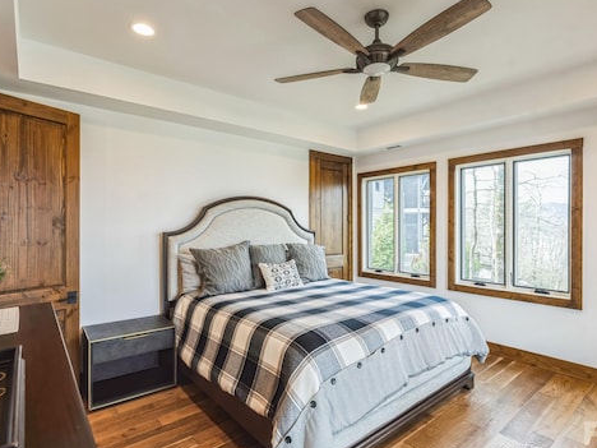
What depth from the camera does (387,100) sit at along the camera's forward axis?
3651mm

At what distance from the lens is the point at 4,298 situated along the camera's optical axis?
243 centimetres

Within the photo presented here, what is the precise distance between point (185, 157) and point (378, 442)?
2976 mm

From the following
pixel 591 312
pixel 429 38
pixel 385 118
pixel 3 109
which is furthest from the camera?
pixel 385 118

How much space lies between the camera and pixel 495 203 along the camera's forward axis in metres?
3.78

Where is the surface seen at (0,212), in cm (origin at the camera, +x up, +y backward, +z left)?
(8, -245, 198)

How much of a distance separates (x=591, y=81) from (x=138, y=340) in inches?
162

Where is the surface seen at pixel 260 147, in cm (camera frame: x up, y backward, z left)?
(91, -427, 44)

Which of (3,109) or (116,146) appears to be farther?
(116,146)

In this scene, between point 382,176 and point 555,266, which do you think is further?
point 382,176

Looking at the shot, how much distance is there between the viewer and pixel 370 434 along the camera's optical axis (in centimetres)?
216

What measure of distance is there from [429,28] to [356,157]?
3.40 meters

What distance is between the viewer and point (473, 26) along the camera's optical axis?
2293 mm

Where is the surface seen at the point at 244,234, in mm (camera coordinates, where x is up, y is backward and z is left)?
(-111, -3935, 584)

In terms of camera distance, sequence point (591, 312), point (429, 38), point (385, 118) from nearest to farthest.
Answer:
point (429, 38) < point (591, 312) < point (385, 118)

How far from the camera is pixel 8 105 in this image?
248cm

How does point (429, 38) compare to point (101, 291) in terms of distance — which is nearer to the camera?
point (429, 38)

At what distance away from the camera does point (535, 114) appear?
3.17m

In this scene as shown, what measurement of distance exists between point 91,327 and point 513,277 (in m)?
3.98

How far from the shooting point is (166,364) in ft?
10.3

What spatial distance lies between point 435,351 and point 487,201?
2.06 m

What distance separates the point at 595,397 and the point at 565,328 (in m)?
0.61

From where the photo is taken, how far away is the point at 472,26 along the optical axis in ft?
7.52
